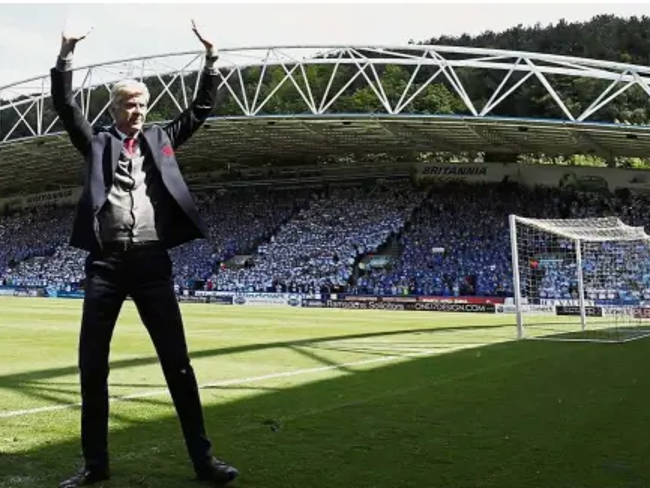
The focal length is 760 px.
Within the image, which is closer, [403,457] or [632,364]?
[403,457]

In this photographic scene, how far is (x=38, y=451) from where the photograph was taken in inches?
181

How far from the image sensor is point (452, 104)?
63.4 metres

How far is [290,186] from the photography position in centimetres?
4814

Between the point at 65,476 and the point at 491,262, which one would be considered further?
the point at 491,262

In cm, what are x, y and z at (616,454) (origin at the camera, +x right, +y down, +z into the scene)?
(182, 132, 484)

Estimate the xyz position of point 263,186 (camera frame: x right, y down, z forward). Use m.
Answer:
(-3.97, -3.68, 48.86)

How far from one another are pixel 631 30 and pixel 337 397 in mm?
73450

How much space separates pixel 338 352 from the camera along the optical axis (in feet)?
38.1

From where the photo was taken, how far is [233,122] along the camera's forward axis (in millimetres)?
36083

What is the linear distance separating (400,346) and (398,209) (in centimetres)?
3024

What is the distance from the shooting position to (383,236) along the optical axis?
4045 cm

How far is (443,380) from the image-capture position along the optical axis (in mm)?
8405

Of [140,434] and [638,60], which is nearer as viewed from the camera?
[140,434]

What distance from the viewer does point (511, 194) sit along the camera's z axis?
4086 cm

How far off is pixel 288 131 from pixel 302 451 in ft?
113

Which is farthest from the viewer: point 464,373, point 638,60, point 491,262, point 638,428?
point 638,60

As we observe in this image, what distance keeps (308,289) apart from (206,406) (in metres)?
29.7

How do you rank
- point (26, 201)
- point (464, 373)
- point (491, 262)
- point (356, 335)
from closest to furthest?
point (464, 373) → point (356, 335) → point (491, 262) → point (26, 201)

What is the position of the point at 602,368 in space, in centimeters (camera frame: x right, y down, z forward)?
(350, 157, 974)

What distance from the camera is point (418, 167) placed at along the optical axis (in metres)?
44.6

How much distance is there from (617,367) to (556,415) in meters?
4.13

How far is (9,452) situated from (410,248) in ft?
113
